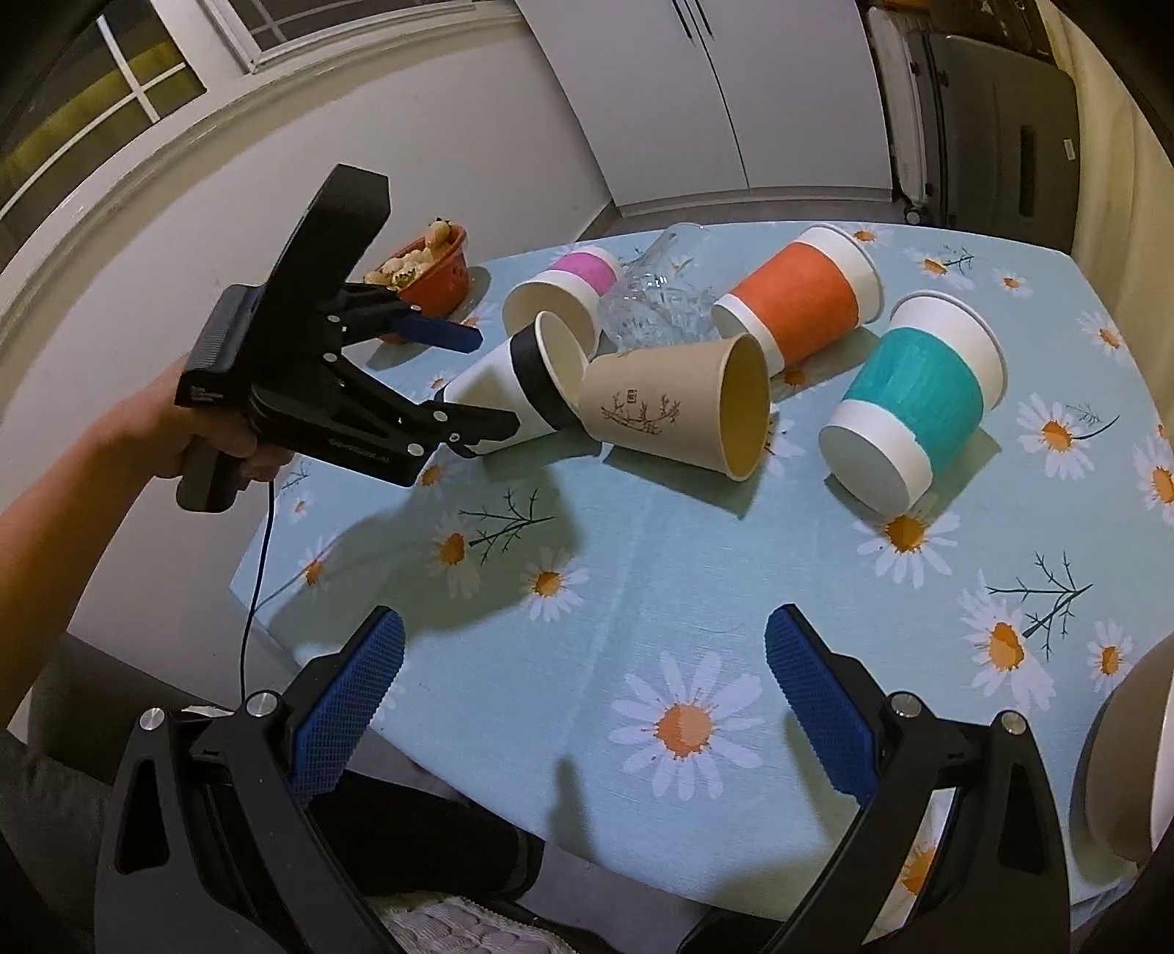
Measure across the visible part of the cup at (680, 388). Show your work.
Actual size ~ 5.6 cm
Opposite edges: (661, 455), (693, 343)
Size in pixels = sqrt((693 - 661)**2 + (455 - 343)**2) = 116 px
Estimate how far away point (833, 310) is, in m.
0.207
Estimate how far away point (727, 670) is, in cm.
17.3
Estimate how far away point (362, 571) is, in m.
0.296
